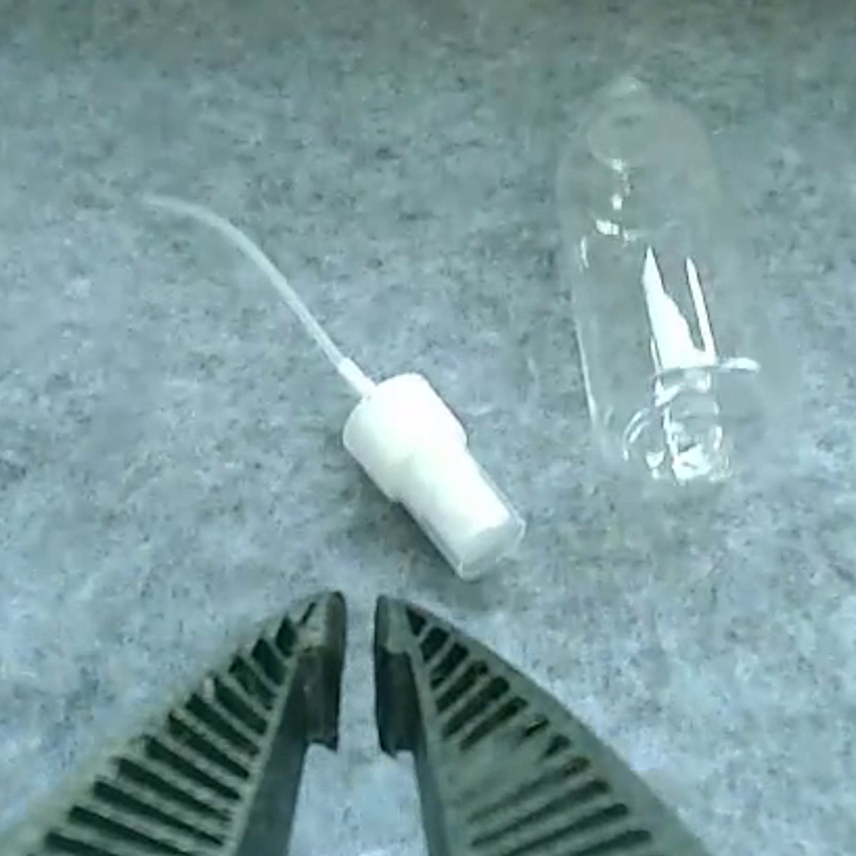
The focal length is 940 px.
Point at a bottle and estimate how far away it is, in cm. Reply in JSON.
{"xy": [677, 371], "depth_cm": 22.9}
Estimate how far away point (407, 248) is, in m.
0.26
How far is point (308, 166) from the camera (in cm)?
27.6
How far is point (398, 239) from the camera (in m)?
0.26
